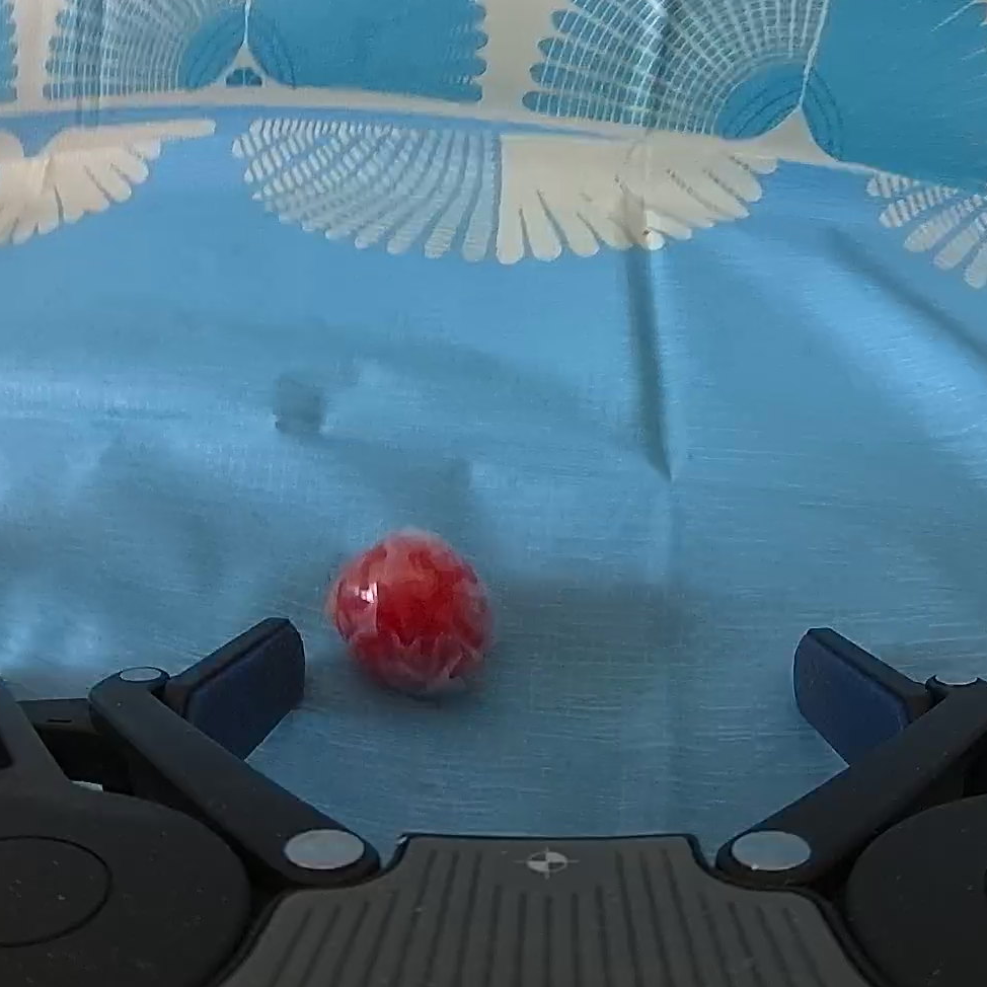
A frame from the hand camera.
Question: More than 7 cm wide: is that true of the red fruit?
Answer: no

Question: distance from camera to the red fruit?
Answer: around 13.7 cm

